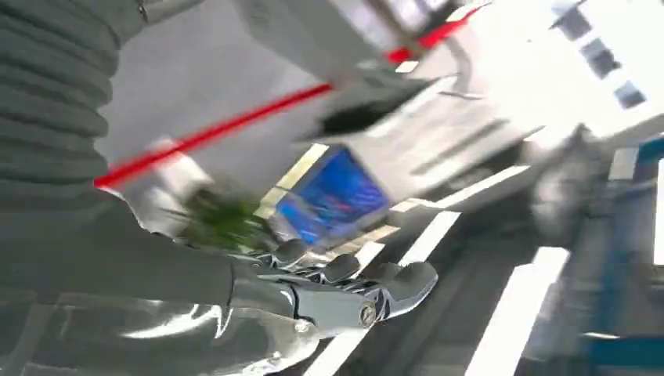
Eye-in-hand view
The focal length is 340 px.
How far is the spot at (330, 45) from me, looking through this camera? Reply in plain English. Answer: The distance from the camera to the spot at (330, 45) is 101.4 cm.
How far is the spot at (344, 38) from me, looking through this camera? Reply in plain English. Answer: The distance from the camera to the spot at (344, 38) is 102.8 cm.
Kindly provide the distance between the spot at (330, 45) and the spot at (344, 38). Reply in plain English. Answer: The straight-line distance between the spot at (330, 45) and the spot at (344, 38) is 5.5 cm.
